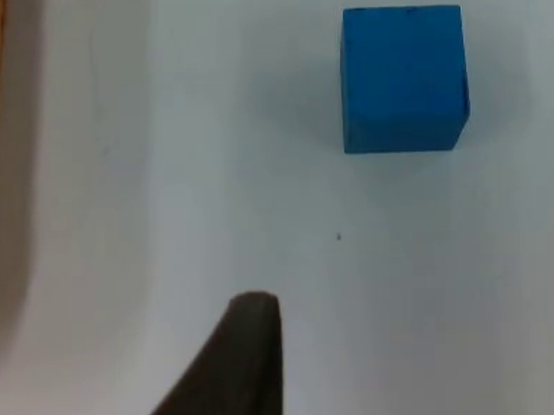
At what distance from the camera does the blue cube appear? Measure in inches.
13.7 inches
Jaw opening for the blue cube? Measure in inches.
2.0 inches
